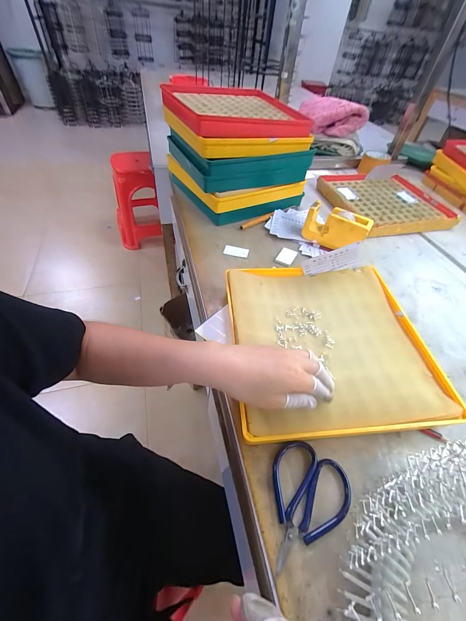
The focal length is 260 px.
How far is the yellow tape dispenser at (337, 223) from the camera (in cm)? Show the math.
Edges: (305, 218), (365, 239)
Real size ≈ 13.8 cm
Size in pixels = √((365 − 305)² + (239 − 218)²) = 64 px
Distance = focal length × real size ÷ size in pixels = 260 × 13.8 ÷ 64 = 56.1 cm
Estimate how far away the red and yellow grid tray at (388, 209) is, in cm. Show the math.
Edges: (317, 180), (459, 219)
Real size ≈ 41.3 cm
Size in pixels = √((459 − 317)² + (219 − 180)²) = 147 px
Distance = focal length × real size ÷ size in pixels = 260 × 41.3 ÷ 147 = 73.0 cm
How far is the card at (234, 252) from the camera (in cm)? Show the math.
Edges: (223, 249), (248, 254)
Real size ≈ 5.4 cm
Size in pixels = √((248 − 223)² + (254 − 249)²) = 25 px
Distance = focal length × real size ÷ size in pixels = 260 × 5.4 ÷ 25 = 56.2 cm
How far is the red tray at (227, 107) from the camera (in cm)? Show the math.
Edges: (168, 109), (309, 118)
Real size ≈ 32.8 cm
Size in pixels = √((309 − 168)² + (118 − 109)²) = 141 px
Distance = focal length × real size ÷ size in pixels = 260 × 32.8 ÷ 141 = 60.5 cm
